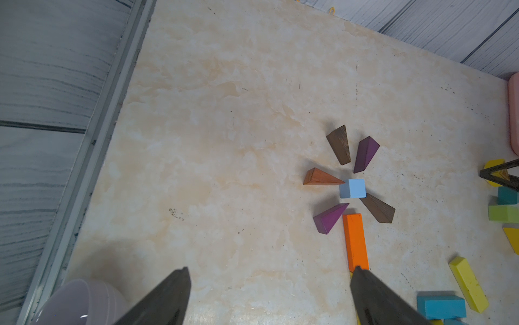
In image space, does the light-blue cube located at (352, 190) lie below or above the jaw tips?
Above
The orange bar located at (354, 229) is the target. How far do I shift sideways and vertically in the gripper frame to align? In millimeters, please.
Right: 150 mm and down: 132 mm
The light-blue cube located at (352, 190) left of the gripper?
No
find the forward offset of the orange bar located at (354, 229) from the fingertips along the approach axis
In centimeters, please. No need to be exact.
17 cm
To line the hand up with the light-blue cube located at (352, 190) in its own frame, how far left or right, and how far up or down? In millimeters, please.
Right: 144 mm and down: 73 mm
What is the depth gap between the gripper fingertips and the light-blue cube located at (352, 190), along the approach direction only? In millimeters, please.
195 mm
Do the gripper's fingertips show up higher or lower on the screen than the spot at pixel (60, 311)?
Higher
